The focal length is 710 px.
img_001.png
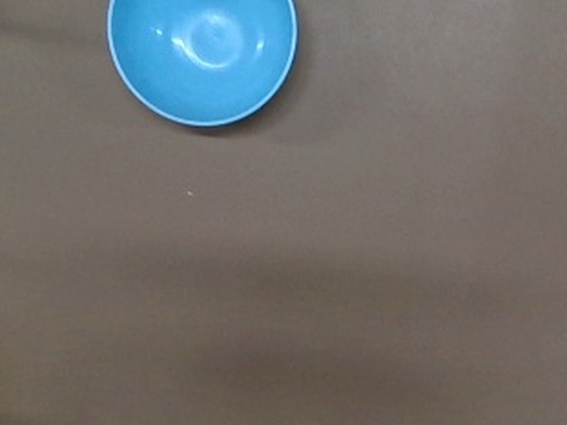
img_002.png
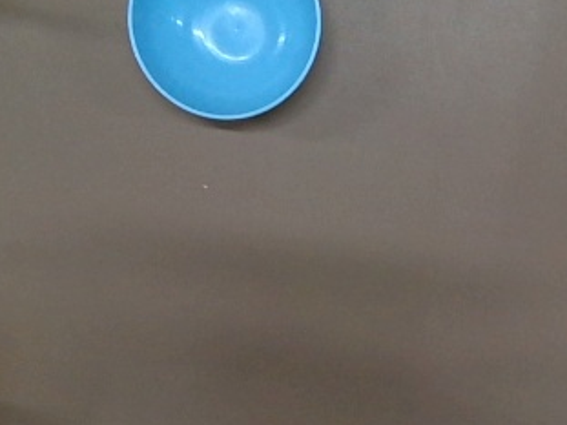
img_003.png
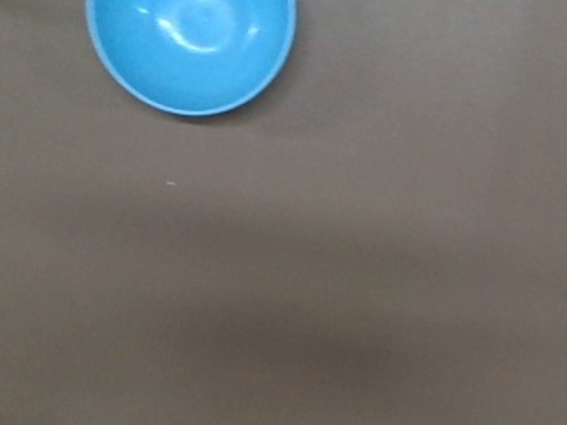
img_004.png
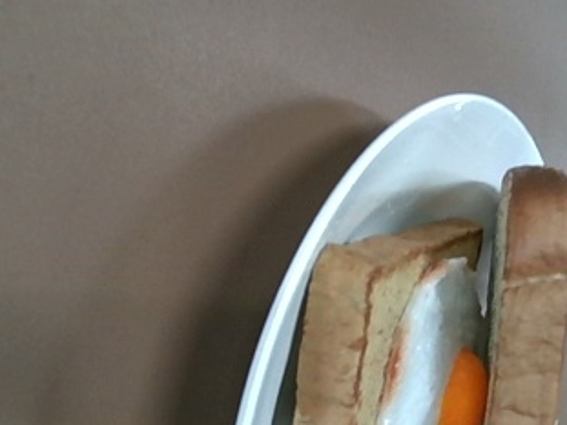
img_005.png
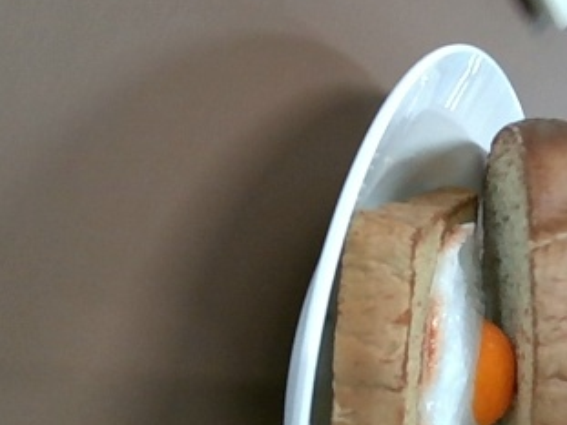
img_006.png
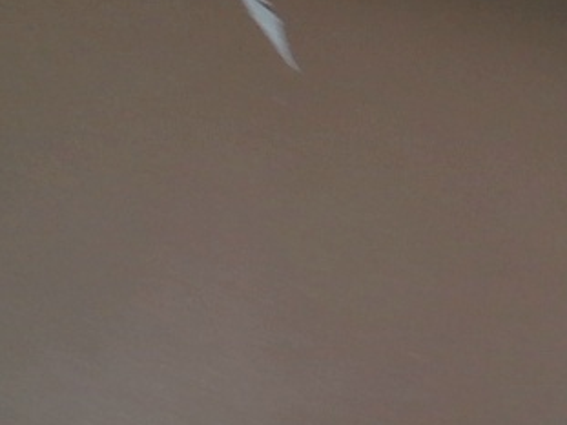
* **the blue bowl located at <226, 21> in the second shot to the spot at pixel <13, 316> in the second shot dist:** 30.0cm
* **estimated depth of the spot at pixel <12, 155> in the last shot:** 28.5cm
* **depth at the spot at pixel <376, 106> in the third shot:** 52.5cm
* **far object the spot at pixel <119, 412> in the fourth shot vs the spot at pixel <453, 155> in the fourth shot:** The spot at pixel <453, 155> in the fourth shot
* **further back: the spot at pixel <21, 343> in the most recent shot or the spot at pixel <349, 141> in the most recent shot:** The spot at pixel <349, 141> in the most recent shot
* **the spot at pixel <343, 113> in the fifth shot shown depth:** 23.3cm
